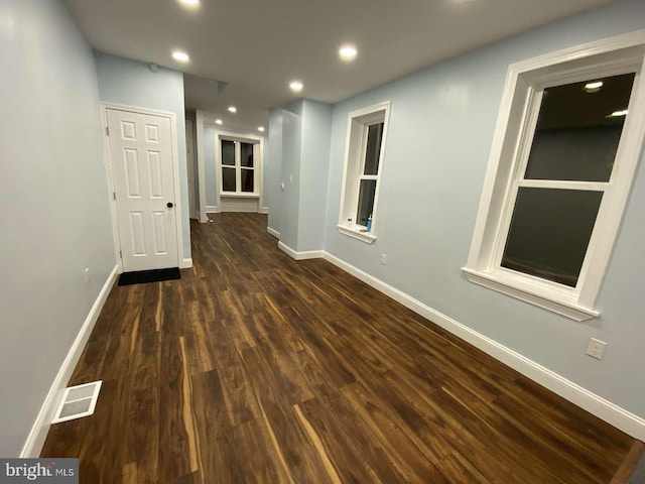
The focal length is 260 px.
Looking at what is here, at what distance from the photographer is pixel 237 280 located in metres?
3.46

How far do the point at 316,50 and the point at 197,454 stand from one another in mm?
3112

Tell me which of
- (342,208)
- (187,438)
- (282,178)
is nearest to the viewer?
(187,438)

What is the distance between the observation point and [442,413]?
1.65 metres

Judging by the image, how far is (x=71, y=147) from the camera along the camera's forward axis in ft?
6.55

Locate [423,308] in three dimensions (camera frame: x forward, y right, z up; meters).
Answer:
(2.81, 1.08, -0.70)

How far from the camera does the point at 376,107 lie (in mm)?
3316

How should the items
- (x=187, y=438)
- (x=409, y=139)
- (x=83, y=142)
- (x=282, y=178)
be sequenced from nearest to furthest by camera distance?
1. (x=187, y=438)
2. (x=83, y=142)
3. (x=409, y=139)
4. (x=282, y=178)

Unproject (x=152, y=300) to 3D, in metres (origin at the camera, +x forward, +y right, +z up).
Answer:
(2.80, -1.80, -0.63)

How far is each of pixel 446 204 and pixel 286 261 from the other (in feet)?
8.64

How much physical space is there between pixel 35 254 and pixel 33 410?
30.0 inches

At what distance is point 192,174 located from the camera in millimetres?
7102

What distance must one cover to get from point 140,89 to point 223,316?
2.83 metres

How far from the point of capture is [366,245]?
3.64 metres

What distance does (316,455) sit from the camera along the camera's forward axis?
1.35m

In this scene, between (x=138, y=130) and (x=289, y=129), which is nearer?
(x=138, y=130)

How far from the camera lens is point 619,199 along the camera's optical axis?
1574 mm

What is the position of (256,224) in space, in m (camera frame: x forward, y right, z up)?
(7.18, -1.80, 0.48)

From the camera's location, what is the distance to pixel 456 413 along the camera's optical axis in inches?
65.1

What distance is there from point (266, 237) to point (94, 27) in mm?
4043

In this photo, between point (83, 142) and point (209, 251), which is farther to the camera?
point (209, 251)

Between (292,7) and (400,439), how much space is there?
2840 millimetres
